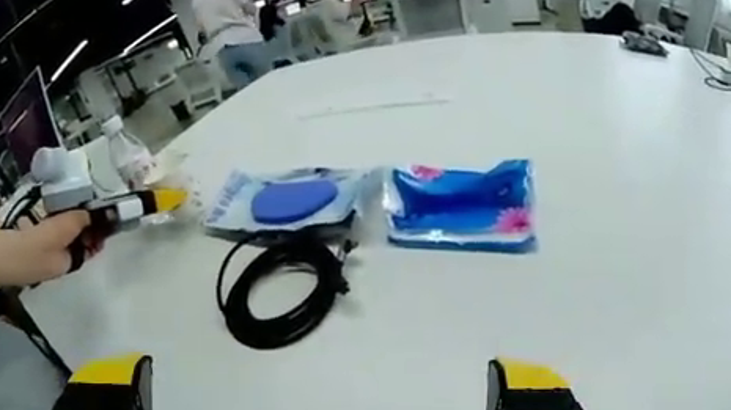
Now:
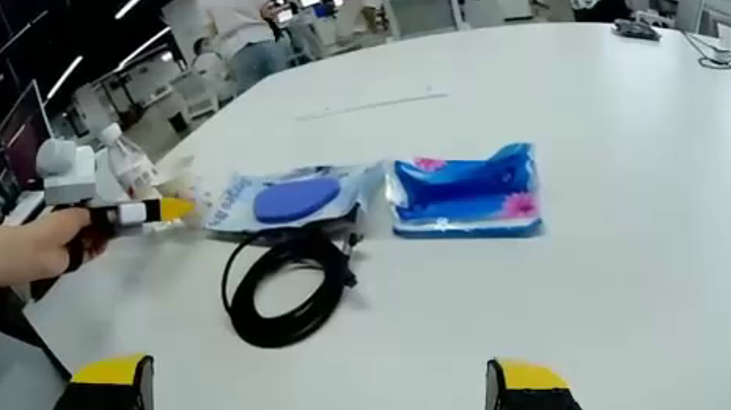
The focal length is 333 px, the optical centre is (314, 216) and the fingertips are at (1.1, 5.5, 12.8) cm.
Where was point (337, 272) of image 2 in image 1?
[330, 278]
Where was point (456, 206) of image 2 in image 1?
[452, 218]
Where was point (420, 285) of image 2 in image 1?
[412, 294]
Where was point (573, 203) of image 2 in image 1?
[570, 217]
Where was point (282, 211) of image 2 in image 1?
[279, 212]
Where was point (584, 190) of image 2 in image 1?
[580, 207]
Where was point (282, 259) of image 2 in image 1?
[277, 261]
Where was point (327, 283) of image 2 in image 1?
[321, 288]
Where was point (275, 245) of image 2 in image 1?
[271, 247]
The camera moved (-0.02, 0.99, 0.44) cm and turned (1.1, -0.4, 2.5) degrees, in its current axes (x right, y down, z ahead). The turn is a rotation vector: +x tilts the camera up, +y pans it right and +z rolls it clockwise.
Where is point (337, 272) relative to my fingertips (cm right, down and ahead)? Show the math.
Match in image 1: (330, 278)
Lens distortion: small
Corrected for the turn = (330, 278) rotated by (-1.1, 0.4, -2.5) degrees = (335, 284)
Shift in y = 284 - 272 = 12 px
Pixels from centre = 284 - 216 = 68 px
Depth = (focal length * move down - pixels from centre * move ahead) / shift = (333 * 0.99 - 68 * 0.44) / 12 = (329.67 - 29.92) / 12 = 299.75 / 12 = 25.0 cm
Right of the camera = (x - centre x) * depth / focal length = (337 - 314) * 25.0 / 333 = 1.7 cm
Down from the camera = (y - centre y) * depth / focal length = (272 - 216) * 25.0 / 333 = 4.2 cm
From the fingertips = (right, down, depth) - fingertips = (1.7, 4.2, 25.0) - (1.1, 5.5, 12.8) = (0.6, -1.3, 12.2) cm
Between the fingers? no
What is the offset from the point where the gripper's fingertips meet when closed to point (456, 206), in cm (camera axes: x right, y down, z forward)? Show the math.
Match in image 1: (452, 218)
Lens distortion: small
Corrected for the turn = (452, 218) rotated by (-1.1, 0.4, -2.5) degrees = (455, 218)
Shift in y = 218 - 206 = 12 px
Pixels from centre = 218 - 216 = 2 px
Depth = (focal length * move down - pixels from centre * move ahead) / shift = (333 * 0.99 - 2 * 0.44) / 12 = (329.67 - 0.88) / 12 = 328.79 / 12 = 27.4 cm
Right of the camera: about 12.5 cm
Down from the camera: about -0.9 cm
From the fingertips = (right, down, depth) - fingertips = (12.5, -0.9, 27.4) - (1.1, 5.5, 12.8) = (11.4, -6.4, 14.6) cm
Between the fingers? no
